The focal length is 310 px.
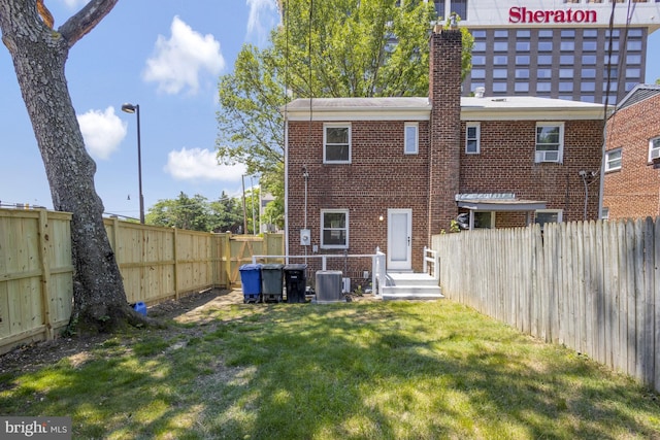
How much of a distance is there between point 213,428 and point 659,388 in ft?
14.0

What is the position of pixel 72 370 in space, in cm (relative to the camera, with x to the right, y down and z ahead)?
(-308, 180, 368)

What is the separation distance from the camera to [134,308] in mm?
5992

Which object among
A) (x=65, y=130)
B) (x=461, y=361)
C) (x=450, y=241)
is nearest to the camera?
(x=461, y=361)

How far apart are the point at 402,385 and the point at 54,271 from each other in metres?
5.30

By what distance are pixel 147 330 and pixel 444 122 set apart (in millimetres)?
9849

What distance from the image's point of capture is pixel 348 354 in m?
4.21

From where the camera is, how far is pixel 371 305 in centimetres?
766

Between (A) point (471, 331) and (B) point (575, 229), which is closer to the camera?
(B) point (575, 229)

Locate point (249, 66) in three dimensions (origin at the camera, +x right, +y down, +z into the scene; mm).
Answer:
(-4700, -8922, 17844)

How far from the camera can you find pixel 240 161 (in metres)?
19.8

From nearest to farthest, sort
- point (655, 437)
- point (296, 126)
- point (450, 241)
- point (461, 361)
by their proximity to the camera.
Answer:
point (655, 437) < point (461, 361) < point (450, 241) < point (296, 126)

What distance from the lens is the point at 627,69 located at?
54.8 meters

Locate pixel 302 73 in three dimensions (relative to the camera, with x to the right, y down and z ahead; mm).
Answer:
(-1563, -8376, 17578)

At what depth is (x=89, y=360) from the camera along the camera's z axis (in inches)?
157

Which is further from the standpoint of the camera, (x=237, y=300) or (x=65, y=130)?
(x=237, y=300)

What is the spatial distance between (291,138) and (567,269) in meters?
8.58

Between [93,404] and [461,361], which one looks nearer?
[93,404]

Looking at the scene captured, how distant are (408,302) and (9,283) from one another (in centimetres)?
748

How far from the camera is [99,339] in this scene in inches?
185

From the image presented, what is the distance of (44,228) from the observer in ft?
14.9

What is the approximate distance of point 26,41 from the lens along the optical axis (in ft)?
15.3

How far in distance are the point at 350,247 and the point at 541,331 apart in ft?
21.1
